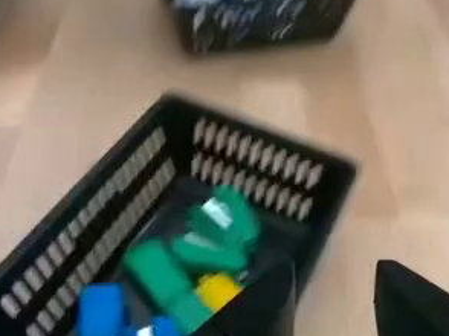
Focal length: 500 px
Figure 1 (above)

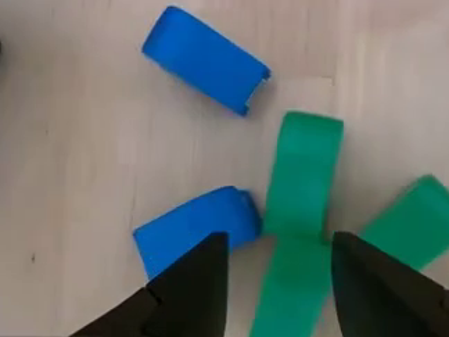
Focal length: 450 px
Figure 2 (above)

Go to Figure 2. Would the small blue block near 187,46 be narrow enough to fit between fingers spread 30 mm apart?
yes
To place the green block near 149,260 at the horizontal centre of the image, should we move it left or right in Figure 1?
right
